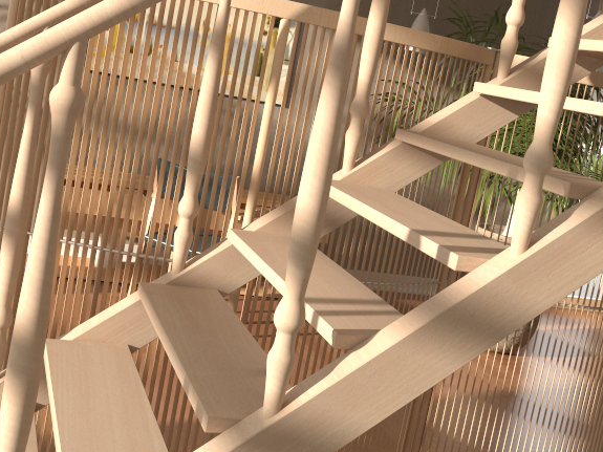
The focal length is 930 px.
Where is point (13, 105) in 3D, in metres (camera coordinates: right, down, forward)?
(-0.81, -0.34, 2.65)

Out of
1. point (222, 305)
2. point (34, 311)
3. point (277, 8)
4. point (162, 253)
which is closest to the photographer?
point (34, 311)

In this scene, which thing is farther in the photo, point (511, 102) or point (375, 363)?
point (511, 102)

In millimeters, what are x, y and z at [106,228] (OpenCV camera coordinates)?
(-544, 5, 2646)

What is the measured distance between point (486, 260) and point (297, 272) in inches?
15.6

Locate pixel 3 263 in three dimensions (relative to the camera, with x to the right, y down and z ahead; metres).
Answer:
(-0.73, 0.09, 2.35)

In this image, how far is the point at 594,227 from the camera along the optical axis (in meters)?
1.73

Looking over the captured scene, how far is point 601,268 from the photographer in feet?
5.76

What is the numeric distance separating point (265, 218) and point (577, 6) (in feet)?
3.81

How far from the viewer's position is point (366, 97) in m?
2.54

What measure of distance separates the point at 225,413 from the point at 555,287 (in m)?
0.65

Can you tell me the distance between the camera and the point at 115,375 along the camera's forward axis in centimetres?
224

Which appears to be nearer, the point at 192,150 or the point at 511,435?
the point at 192,150

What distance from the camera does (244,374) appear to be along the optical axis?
1.90 metres

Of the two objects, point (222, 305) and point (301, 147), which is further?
point (301, 147)

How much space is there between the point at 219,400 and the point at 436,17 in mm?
5108

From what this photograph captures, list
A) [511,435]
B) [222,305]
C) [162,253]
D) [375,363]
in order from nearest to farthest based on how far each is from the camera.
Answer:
[375,363] < [222,305] < [511,435] < [162,253]

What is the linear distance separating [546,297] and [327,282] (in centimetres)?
53

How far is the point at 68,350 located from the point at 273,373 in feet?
2.98

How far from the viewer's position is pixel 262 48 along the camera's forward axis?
6.08 meters

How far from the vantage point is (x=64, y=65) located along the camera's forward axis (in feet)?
4.61

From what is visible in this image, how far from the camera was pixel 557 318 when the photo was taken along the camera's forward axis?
6.87 m

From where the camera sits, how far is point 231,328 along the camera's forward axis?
86.2 inches
